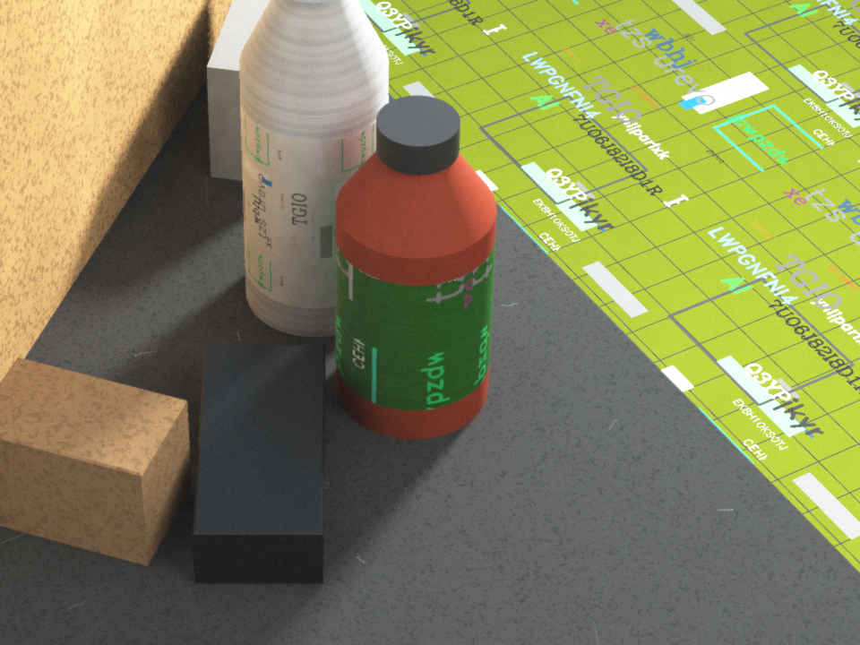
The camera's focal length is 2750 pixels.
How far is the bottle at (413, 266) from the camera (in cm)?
100.3
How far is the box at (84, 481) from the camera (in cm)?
100.4
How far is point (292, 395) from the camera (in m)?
1.020
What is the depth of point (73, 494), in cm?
97.7
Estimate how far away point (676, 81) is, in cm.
229.6
